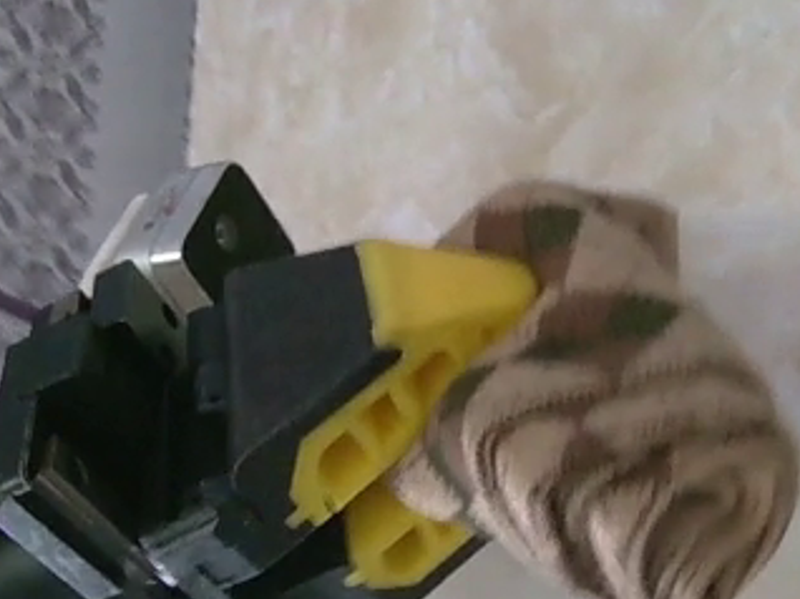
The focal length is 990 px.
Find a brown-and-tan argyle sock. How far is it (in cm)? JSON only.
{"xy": [617, 444], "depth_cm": 15.5}
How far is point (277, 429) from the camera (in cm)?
17.8
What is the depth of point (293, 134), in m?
0.54
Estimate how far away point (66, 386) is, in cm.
18.3
